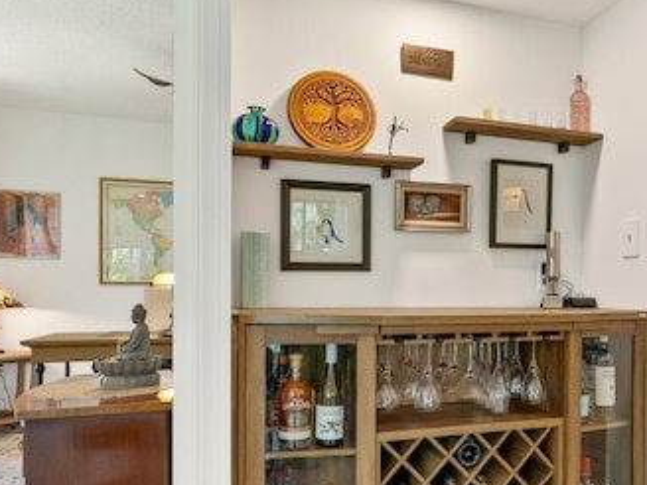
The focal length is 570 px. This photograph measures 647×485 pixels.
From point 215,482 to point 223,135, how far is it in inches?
34.4

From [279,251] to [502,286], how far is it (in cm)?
86

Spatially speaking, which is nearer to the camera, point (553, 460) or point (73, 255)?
point (553, 460)

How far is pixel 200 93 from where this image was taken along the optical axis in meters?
1.53

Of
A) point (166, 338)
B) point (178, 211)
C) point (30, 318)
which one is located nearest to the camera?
point (178, 211)

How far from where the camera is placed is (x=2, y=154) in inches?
208

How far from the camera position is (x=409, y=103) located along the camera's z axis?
7.08 ft

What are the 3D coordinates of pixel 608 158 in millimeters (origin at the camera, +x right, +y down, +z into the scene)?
(1118, -334, 2101)

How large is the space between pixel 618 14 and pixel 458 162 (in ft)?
2.78

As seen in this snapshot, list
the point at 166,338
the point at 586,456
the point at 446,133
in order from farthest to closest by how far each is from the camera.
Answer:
the point at 166,338 → the point at 446,133 → the point at 586,456

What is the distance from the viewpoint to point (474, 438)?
1777 millimetres

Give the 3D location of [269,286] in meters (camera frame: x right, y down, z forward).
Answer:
(-0.17, 0.15, 2.00)

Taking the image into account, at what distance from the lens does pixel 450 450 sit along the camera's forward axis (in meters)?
1.73

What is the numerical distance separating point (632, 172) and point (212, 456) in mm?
1689

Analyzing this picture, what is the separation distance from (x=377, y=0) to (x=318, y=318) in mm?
1258

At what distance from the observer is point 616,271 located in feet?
6.59

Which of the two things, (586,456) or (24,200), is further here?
(24,200)

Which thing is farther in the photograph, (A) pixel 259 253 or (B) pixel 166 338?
(B) pixel 166 338

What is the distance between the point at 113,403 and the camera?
1618 mm

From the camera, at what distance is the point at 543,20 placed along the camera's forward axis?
229 centimetres

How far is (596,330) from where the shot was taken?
1792mm

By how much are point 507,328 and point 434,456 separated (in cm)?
47

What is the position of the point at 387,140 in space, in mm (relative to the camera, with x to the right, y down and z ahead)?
(247, -370, 2130)
